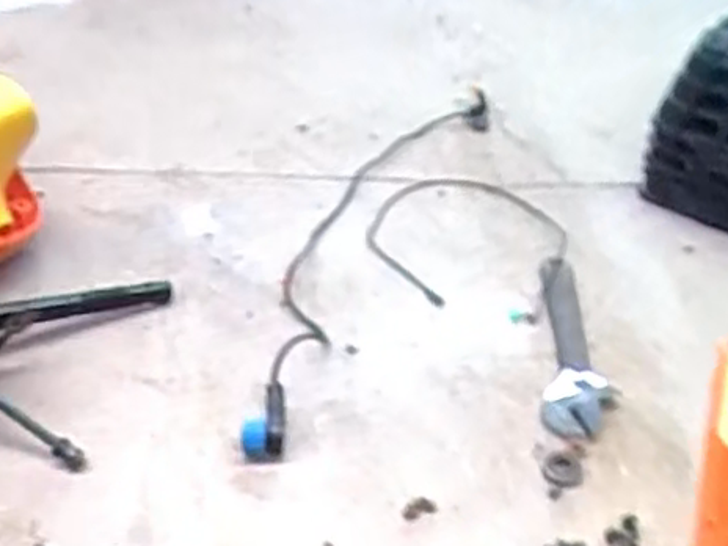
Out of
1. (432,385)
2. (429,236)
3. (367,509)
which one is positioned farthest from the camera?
(429,236)

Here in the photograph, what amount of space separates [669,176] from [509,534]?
59.6 centimetres

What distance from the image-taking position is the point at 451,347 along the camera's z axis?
3.231 ft

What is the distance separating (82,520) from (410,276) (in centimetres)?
46.1

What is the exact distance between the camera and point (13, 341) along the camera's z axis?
982mm

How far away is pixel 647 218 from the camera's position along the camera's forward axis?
1.23 meters

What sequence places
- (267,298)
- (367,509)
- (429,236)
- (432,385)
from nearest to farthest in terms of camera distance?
(367,509) < (432,385) < (267,298) < (429,236)

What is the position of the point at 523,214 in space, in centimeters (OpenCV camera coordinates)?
(20.3, -7.5, 124.5)

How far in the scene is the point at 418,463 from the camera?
850 mm

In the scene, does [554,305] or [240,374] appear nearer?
[240,374]

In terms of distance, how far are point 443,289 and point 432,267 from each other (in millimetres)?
36

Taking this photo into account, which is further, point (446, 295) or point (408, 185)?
point (408, 185)

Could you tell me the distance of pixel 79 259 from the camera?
1187 millimetres

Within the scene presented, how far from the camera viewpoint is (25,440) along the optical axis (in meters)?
0.86

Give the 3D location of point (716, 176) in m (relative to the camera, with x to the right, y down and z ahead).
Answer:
(0.433, -0.119, 1.195)

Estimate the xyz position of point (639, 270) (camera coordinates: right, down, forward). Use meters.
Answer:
(0.319, -0.003, 1.131)

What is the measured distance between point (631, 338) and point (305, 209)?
0.43m

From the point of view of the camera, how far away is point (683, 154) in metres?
1.20

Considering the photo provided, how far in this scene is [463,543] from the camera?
794 millimetres

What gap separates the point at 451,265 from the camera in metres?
1.12

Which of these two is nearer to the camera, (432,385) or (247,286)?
(432,385)

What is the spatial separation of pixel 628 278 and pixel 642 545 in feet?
1.30

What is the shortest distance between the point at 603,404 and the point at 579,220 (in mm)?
354
